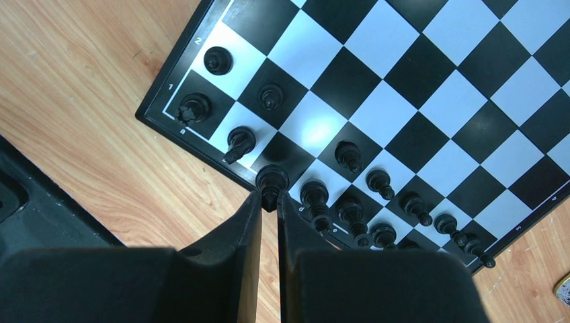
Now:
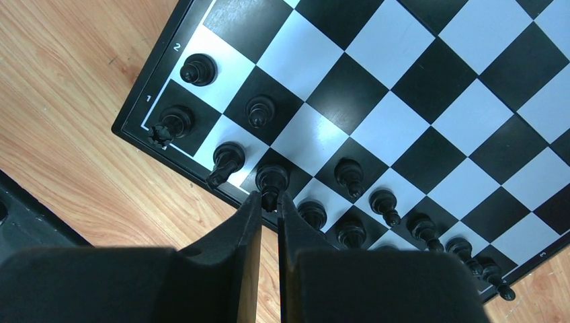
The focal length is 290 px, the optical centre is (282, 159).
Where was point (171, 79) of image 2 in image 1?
[192, 69]
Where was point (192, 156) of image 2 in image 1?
[208, 139]
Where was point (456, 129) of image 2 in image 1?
[439, 114]
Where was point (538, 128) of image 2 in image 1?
[509, 112]
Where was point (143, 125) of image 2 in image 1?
[164, 111]
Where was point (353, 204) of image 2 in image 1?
[351, 184]
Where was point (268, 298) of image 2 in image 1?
[273, 279]
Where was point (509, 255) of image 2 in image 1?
[490, 230]
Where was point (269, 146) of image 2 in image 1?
[277, 130]
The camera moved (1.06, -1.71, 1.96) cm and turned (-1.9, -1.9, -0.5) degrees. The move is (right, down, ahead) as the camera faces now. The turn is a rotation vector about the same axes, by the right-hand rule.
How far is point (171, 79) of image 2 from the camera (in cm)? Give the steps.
Same point in image 1: (192, 69)
Lens distortion: small
With the camera's turn undone = (192, 69) rotated by (1.9, 1.9, 0.5) degrees = (202, 59)
Parallax in x = 202 - 171 = 31 px
Pixels from centre = 202 - 282 = -80 px
Depth = (focal length × move right - pixels from centre × move ahead) / parallax = (290 × 1.06 - (-80) × 1.96) / 31 = (307.4 - (-156.8)) / 31 = 464.2 / 31 = 15.0 cm
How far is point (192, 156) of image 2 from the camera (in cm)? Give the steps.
Same point in image 1: (208, 139)
Lens distortion: small
With the camera's turn undone = (208, 139) rotated by (1.9, 1.9, 0.5) degrees = (218, 129)
Parallax in y = 129 - 156 = -27 px
Pixels from centre = 129 - 159 = -30 px
Depth = (focal length × move down - pixels from centre × move ahead) / parallax = (290 × (-1.71) - (-30) × 1.96) / (-27) = (-495.9 - (-58.8)) / (-27) = -437.1 / (-27) = 16.2 cm
